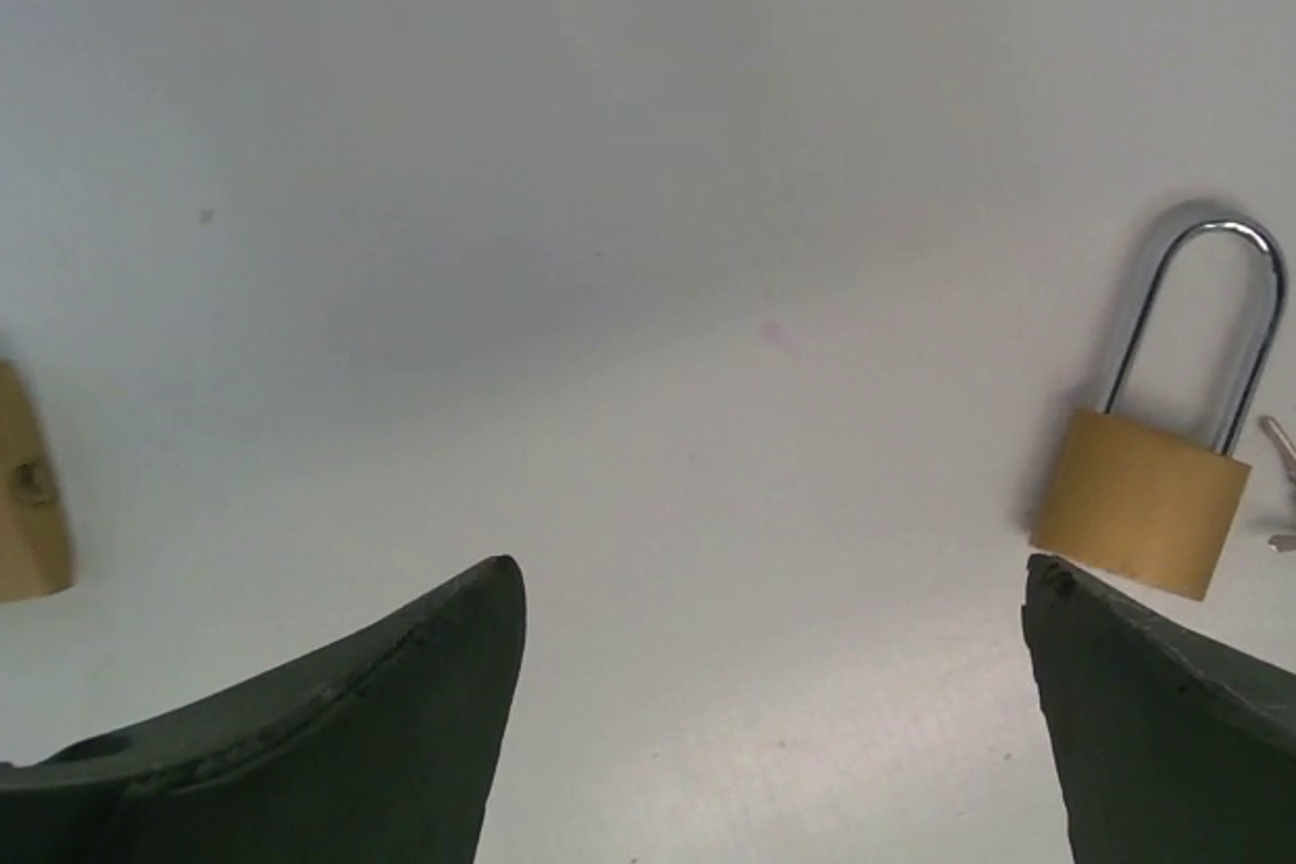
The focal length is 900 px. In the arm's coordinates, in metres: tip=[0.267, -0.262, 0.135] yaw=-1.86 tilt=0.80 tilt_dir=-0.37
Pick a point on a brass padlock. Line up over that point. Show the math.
Brass padlock: pixel (1142, 500)
Where the gripper would land: (741, 494)
Error right in the picture ≈ 0.118 m
Error up in the picture ≈ -0.001 m
Picture right, in the arm's axes = (cos(yaw), sin(yaw)) = (cos(-1.86), sin(-1.86)) = (-0.285, -0.958)
Picture up, in the arm's axes = (-sin(yaw), cos(yaw)) = (0.958, -0.285)
Move = error right × picture right + error up × picture up = 0.118 × (-0.285, -0.958) + (-0.001) × (0.958, -0.285) = (-0.035, -0.113) m
Goal = tip + move = (0.267, -0.262) + (-0.035, -0.113) = (0.232, -0.375) m
Length of the move = √((-0.035)² + (-0.113)²) = 0.118 m
Lined up before moving (within 0.02 m)? 0.118 ≥ 0.02, so no
